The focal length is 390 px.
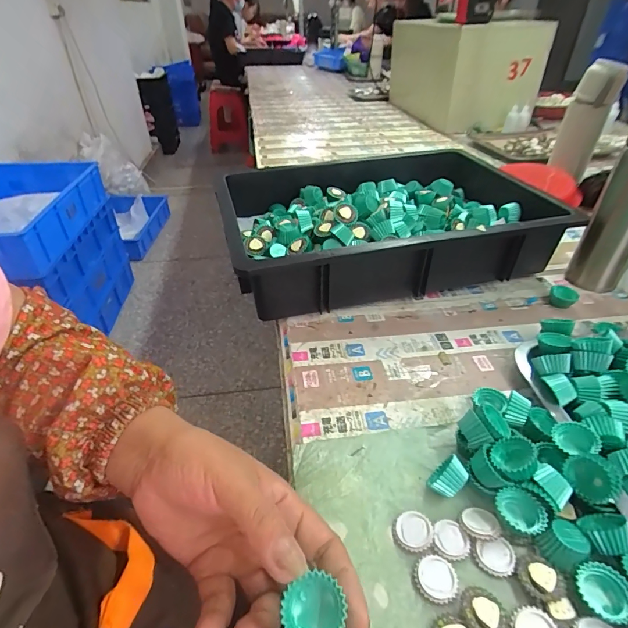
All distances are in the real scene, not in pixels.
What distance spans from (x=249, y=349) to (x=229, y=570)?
1366 mm

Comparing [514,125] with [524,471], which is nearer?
[524,471]

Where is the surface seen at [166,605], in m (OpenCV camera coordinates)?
(-0.108, 0.214, 0.286)

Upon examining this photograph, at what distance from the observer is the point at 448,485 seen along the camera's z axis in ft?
0.960

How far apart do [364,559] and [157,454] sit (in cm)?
15.9

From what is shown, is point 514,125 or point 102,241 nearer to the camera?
point 514,125

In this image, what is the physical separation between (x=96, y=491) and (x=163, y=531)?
7.1 centimetres

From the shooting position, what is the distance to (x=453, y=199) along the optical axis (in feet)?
2.009

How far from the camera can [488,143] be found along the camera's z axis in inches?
44.57

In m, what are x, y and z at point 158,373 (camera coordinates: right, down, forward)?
(-0.125, 0.047, 0.311)

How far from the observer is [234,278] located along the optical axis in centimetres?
199.4

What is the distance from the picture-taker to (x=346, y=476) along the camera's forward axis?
317mm

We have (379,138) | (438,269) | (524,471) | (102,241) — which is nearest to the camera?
(524,471)

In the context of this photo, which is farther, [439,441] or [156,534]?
[439,441]

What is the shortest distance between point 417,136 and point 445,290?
37.18 inches

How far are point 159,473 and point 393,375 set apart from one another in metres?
0.250

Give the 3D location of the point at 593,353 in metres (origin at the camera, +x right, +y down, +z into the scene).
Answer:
(0.261, 0.037, 0.363)

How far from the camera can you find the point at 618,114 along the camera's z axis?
4.110 ft

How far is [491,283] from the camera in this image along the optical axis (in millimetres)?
535

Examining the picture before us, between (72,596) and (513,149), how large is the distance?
126.0 cm

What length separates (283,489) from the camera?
0.816 ft

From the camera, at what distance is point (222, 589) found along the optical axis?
0.768ft

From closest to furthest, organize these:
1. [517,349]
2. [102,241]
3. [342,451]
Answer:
[342,451] < [517,349] < [102,241]
